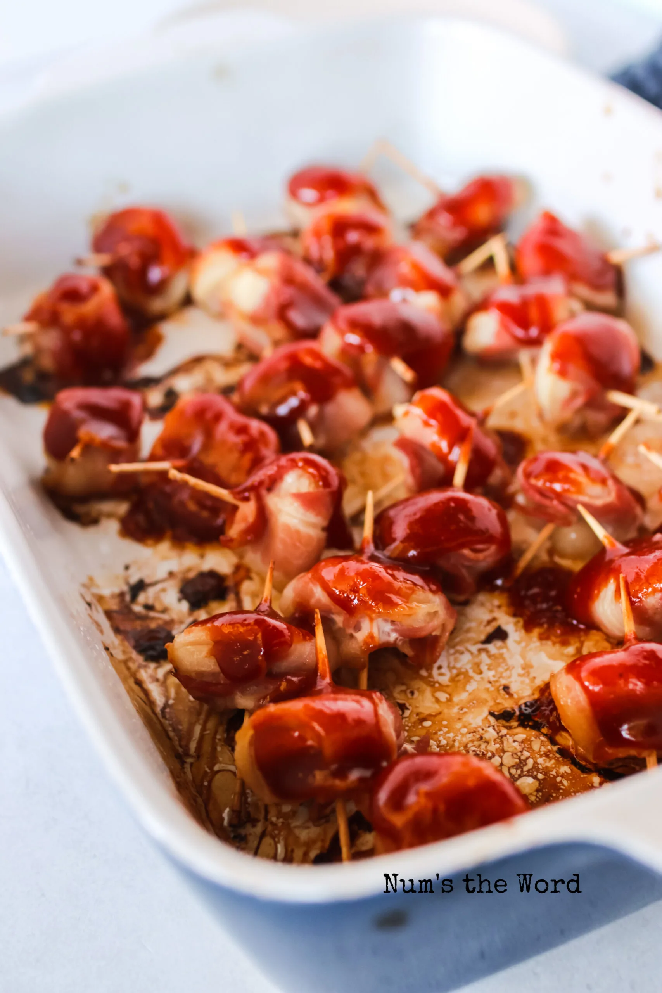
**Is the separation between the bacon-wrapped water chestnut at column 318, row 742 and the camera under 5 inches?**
no

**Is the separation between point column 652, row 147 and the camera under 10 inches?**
no

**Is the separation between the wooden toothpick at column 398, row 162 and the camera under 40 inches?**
yes

